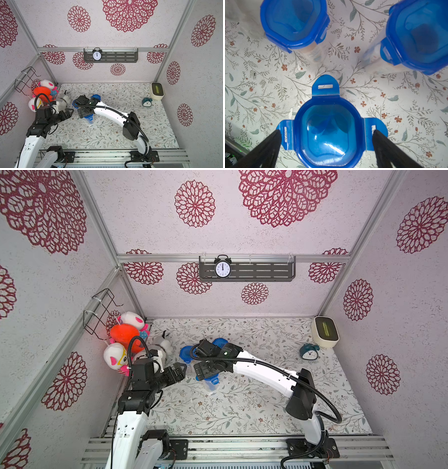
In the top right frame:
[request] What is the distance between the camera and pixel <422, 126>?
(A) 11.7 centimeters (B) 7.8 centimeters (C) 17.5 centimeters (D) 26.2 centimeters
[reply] D
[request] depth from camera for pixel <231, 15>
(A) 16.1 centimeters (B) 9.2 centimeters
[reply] A
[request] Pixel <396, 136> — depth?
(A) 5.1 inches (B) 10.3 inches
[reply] B
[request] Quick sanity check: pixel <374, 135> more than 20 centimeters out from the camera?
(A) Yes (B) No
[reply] B
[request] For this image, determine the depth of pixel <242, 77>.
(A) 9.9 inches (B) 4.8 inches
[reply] A
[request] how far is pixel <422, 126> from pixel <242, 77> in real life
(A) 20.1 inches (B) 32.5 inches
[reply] A
